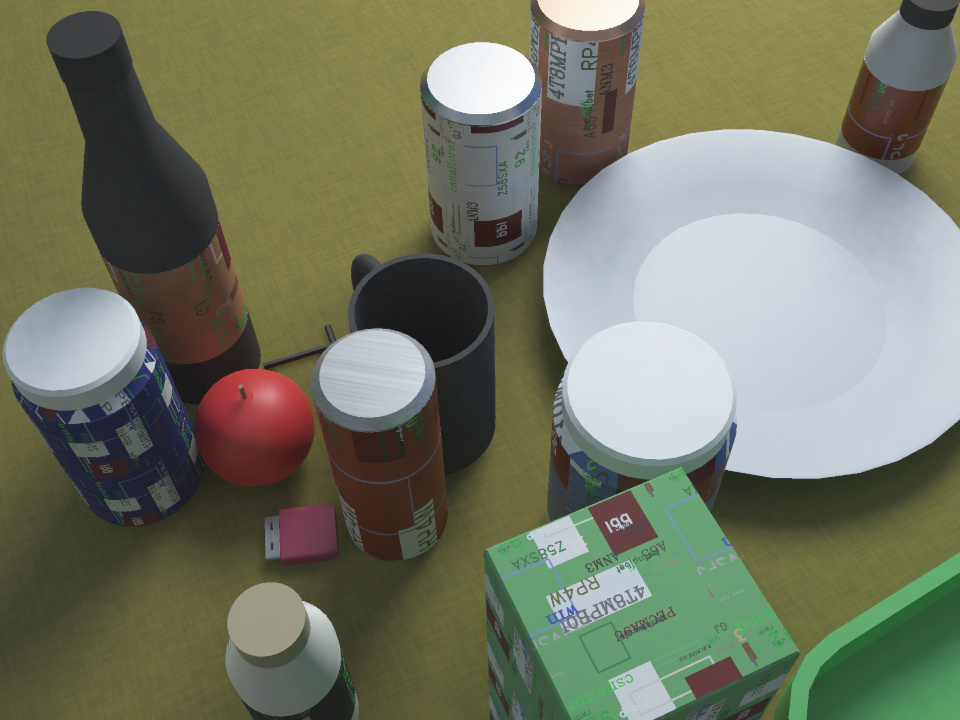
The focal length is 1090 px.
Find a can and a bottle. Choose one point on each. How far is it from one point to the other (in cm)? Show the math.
Can: at (482, 151), depth ≈ 58.9 cm
Bottle: at (901, 83), depth ≈ 64.9 cm
Gap across the image ≈ 25.4 cm
Depth gap = 64.9 - 58.9 = 6.0 cm
Distance = sqrt(gap across the image^2 + depth gap^2) = sqrt(25.4^2 + 6.0^2) = 26.1 cm
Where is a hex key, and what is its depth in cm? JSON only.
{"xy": [304, 353], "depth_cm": 63.2}
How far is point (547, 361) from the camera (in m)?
0.630
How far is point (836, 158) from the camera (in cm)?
68.9
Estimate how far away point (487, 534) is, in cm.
56.7
